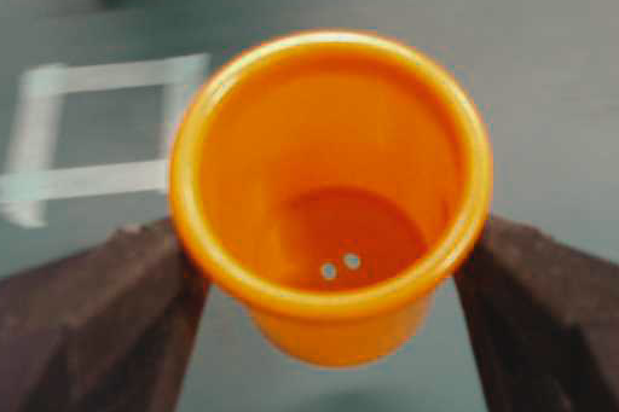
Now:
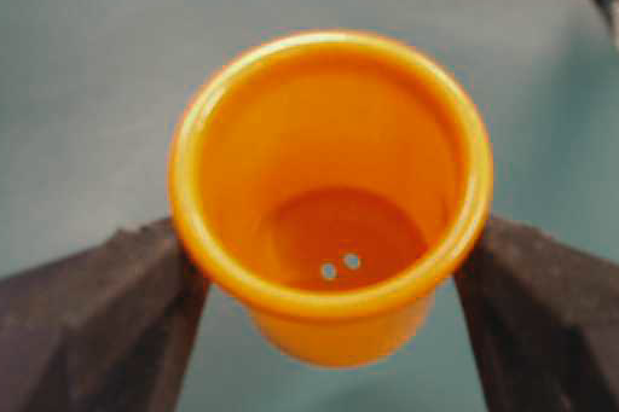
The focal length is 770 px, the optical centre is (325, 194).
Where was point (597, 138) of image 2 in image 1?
out of view
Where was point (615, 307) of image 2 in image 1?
on the gripper
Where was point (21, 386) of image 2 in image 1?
on the gripper
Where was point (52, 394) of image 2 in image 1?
on the gripper
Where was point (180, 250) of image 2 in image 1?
on the gripper
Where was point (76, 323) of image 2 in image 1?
on the gripper
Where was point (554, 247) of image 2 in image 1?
on the gripper
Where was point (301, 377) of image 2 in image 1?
out of view
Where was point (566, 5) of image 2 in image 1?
out of view
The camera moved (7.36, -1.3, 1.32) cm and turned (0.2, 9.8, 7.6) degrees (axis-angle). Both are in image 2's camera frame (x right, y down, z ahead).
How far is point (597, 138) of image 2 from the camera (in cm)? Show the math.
Match in image 1: out of view, so can't triangulate
Depth ≈ 26.3 cm
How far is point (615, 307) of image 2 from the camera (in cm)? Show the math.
Match in image 1: it moves with the camera, so can't triangulate
Depth ≈ 10.0 cm
